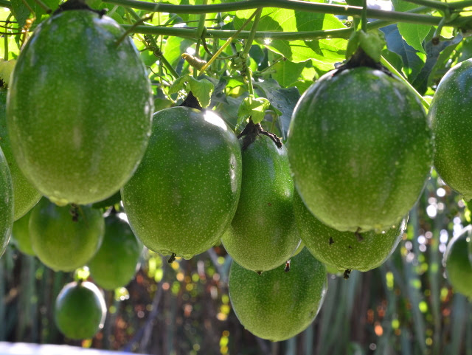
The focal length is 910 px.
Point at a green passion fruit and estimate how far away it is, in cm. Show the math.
Position in the image: (79, 108)
Edges: (76, 203), (82, 9)
Apparent size = sqrt((82 - 76)**2 + (203 - 9)**2) = 194 px
Real size ~ 7.4 cm
Depth = focal length * real size / apparent size = 910 * 7.4 / 194 = 34.7 cm
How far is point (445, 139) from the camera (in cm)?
41.0
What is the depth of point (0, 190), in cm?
40.4
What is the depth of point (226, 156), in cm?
41.9
